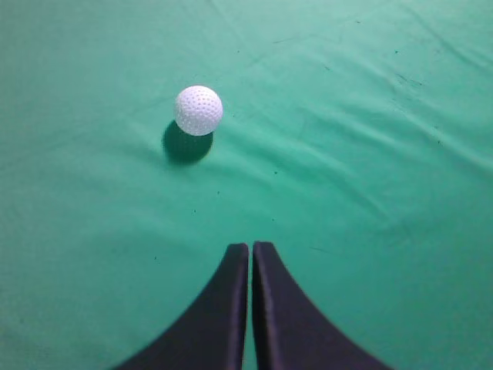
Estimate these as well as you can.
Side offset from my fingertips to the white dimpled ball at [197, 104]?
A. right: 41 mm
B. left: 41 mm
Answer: B
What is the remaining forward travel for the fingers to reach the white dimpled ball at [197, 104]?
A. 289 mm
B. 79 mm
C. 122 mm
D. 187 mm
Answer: D
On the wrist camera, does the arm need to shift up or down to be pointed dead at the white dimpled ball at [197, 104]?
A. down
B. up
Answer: B
